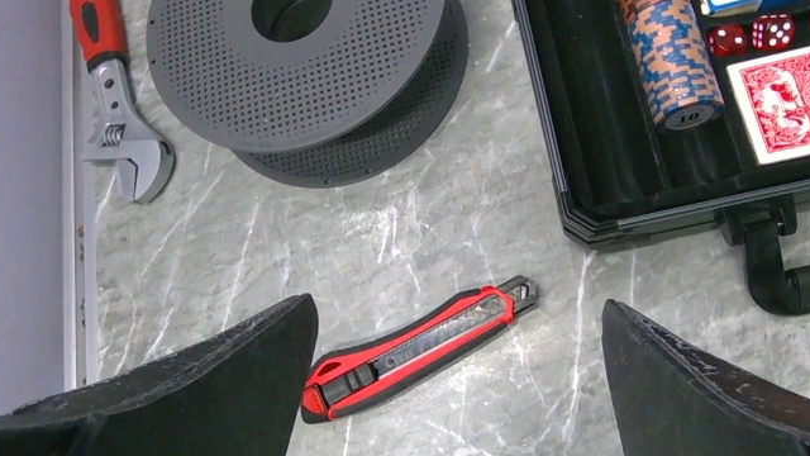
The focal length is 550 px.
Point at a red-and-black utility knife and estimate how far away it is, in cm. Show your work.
Position in the image: (360, 375)
Endpoints: (407, 327), (429, 375)
Size in pixels = sqrt((429 - 407)^2 + (375 - 327)^2) = 53 px
Actual size: about 3.2 cm
Distance from the camera = focal length * actual size / size in pixels = 550 * 3.2 / 53 = 33.2 cm
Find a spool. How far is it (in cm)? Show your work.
Position in the image: (308, 28)
Endpoints: (149, 63), (465, 63)
Size in pixels = 465 - 149 = 316 px
Actual size: about 20.2 cm
Distance from the camera = focal length * actual size / size in pixels = 550 * 20.2 / 316 = 35.2 cm
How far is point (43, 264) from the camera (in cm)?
42.0
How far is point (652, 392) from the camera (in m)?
0.106
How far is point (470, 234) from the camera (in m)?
0.353
